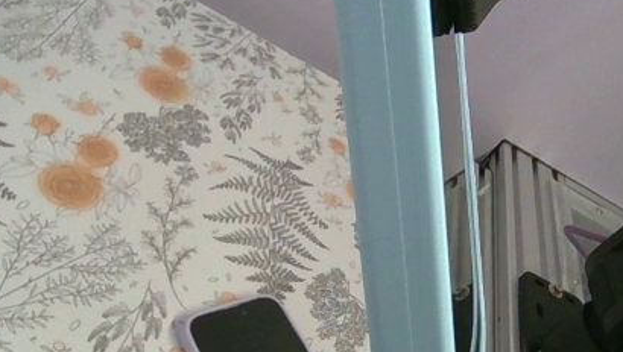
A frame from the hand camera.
the spot at pixel (537, 252) depth (from camera)	64.1 cm
depth of the phone case @ (391, 170)	8.4 cm
closest between the spot at pixel (11, 116) and the spot at pixel (363, 191)	the spot at pixel (363, 191)
sensor-to-spot at pixel (327, 49) distance	72.5 cm
estimated depth of the spot at pixel (596, 269)	47.5 cm
camera-to-spot at pixel (477, 94) distance	74.0 cm
